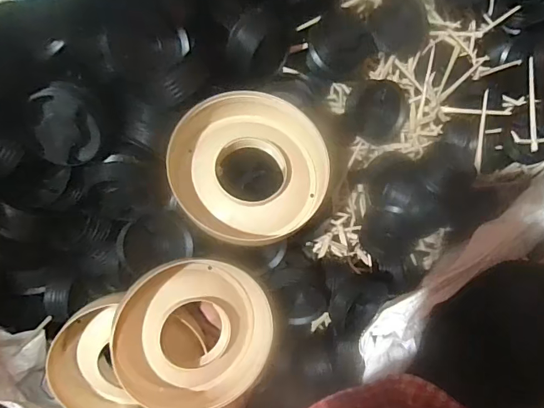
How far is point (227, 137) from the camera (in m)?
0.449
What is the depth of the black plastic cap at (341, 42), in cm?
51.9
